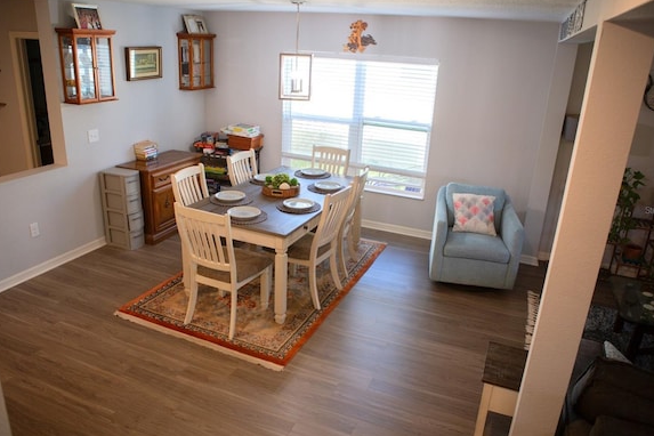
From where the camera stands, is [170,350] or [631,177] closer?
[170,350]

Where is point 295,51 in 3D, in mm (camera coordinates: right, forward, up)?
(-388, 5665, 2013)

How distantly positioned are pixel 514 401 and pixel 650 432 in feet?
1.90

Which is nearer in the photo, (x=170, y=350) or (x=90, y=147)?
(x=170, y=350)

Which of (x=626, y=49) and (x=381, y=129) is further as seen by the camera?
(x=381, y=129)

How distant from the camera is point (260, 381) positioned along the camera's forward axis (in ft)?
10.4

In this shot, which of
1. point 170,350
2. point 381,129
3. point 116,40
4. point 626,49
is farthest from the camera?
point 381,129

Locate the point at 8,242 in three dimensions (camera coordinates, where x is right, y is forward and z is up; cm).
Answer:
(-277, 406, -21)

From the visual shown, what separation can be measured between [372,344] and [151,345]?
65.1 inches

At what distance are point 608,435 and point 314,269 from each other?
2441 mm

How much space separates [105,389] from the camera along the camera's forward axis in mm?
3016

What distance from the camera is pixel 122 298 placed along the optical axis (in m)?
4.03

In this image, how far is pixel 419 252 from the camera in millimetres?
5287

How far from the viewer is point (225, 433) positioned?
2749 millimetres

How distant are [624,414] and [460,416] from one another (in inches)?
44.0

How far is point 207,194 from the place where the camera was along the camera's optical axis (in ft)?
14.3

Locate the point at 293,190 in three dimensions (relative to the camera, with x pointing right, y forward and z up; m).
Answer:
(-0.30, 4.31, 0.26)

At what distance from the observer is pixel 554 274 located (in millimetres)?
1846

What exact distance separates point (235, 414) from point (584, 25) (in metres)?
2.85

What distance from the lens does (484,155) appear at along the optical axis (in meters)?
5.24

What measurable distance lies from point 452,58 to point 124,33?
11.4 feet

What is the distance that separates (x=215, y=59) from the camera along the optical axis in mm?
6149

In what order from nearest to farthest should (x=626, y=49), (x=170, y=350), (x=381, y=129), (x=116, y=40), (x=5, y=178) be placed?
(x=626, y=49) → (x=170, y=350) → (x=5, y=178) → (x=116, y=40) → (x=381, y=129)
